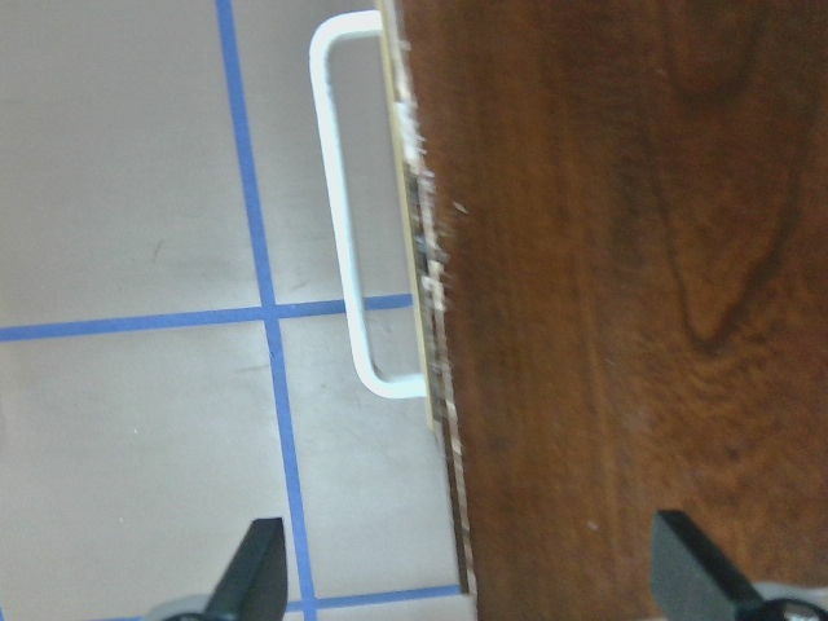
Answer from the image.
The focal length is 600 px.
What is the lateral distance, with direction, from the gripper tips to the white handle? Left 0.037 metres
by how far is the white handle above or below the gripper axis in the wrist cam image Up 0.166 metres
